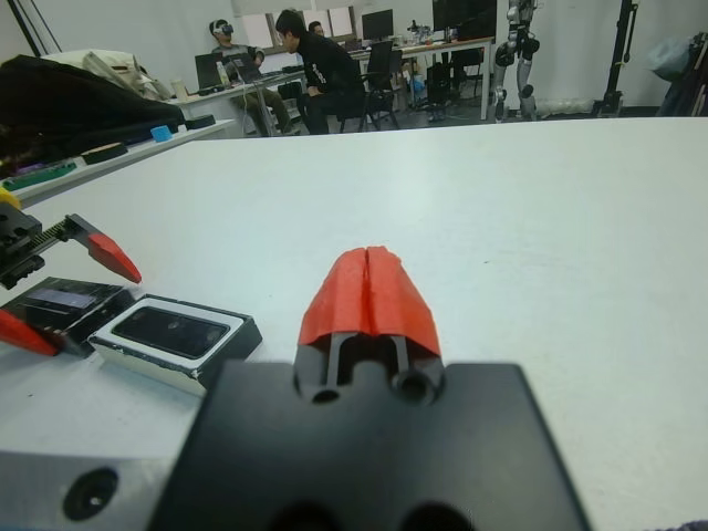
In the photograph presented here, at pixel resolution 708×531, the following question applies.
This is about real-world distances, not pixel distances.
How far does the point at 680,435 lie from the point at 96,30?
362.2 cm

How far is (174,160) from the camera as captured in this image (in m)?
0.799

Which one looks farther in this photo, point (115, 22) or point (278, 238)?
point (115, 22)

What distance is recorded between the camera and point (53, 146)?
3.196ft

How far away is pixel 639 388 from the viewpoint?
15.1 centimetres

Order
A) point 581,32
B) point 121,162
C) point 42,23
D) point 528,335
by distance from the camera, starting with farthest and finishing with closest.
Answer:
point 581,32, point 42,23, point 121,162, point 528,335

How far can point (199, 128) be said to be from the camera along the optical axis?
45.67 inches

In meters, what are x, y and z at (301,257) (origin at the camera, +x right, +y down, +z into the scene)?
(-0.059, -0.027, 0.305)

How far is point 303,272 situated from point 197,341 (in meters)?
0.108

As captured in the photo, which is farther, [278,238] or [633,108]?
[633,108]

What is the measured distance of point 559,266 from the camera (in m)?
0.236

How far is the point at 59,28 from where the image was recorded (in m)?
2.144

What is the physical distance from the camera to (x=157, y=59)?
2.742 metres

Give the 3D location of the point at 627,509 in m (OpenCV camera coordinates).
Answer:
(0.094, 0.079, 0.115)

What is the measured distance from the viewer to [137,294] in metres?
0.294

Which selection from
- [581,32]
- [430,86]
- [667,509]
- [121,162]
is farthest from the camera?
[430,86]

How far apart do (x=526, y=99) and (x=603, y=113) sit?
65.3cm

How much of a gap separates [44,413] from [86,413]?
32 millimetres

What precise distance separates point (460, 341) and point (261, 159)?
0.616 meters

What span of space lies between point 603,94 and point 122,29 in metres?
3.867

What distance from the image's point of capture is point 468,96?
359.6 cm

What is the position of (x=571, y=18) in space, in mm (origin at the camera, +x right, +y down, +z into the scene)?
(1621, -2107, 2529)
